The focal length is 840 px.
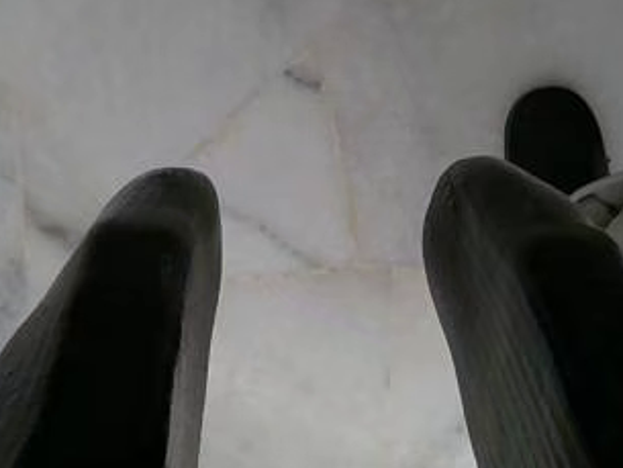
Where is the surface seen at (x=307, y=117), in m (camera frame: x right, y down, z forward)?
(-0.003, -0.092, 0.644)

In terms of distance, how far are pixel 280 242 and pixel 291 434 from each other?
15.8cm

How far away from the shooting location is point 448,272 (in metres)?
0.096

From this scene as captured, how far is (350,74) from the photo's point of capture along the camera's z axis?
0.632 metres

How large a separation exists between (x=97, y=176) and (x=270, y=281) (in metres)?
0.168

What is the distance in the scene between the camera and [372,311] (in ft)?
2.179

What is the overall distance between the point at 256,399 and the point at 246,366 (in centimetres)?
2.8

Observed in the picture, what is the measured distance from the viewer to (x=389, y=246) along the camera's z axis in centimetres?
65.2

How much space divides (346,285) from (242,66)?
191 mm

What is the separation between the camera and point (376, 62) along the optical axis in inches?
24.69

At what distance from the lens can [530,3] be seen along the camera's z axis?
0.602 meters

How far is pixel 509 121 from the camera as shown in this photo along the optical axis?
61.6cm

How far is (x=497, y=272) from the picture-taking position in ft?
0.254

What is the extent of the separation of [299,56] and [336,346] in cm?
23.1

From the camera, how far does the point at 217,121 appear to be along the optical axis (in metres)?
0.657

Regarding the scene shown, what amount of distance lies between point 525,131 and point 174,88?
0.898ft

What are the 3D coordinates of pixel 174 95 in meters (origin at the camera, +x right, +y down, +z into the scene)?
(-0.110, -0.112, 0.658)

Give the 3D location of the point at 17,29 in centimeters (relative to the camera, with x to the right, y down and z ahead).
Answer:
(-24.6, -17.1, 66.9)
